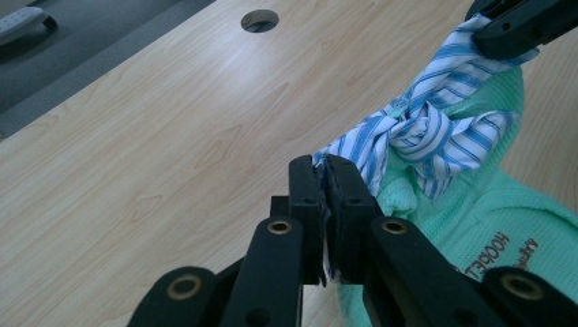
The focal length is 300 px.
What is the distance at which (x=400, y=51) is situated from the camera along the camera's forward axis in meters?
0.329

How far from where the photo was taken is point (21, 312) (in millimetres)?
219

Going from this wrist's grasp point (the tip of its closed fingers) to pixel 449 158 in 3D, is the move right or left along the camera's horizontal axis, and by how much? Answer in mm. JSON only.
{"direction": "right", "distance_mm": 55}

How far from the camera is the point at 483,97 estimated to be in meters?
0.137

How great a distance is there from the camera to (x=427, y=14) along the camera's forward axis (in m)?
0.358

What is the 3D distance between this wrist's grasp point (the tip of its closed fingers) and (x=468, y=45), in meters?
0.084

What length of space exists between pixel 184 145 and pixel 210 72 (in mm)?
98

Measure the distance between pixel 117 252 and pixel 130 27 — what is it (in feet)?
4.575

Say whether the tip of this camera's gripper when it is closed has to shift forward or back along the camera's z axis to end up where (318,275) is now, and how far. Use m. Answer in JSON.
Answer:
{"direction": "back", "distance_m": 0.033}

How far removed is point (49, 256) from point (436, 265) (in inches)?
11.59

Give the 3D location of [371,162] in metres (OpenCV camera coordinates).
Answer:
(0.034, 0.000, 0.121)

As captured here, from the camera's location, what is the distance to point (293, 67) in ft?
1.076

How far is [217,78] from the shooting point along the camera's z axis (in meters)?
0.329

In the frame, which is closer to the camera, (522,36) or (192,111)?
(522,36)

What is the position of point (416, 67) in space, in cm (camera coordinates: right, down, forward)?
(13.6, -10.3, 31.5)

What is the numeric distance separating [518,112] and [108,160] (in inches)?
12.62

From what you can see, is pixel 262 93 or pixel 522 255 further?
pixel 262 93

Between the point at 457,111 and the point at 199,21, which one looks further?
the point at 199,21

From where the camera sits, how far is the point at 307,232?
0.261 feet

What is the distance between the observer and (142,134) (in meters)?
0.297

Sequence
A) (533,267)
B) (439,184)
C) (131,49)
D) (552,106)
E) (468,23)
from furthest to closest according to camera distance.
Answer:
(131,49) > (552,106) > (533,267) > (439,184) > (468,23)

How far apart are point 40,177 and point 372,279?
0.331m

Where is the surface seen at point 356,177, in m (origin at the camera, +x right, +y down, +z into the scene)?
(0.020, 0.004, 0.089)

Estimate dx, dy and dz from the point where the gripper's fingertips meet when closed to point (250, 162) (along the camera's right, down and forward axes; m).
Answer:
(-0.045, -0.008, 0.157)

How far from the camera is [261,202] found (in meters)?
0.250

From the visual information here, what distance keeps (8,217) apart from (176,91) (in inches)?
7.41

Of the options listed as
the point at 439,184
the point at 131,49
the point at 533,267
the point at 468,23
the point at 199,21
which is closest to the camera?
the point at 468,23
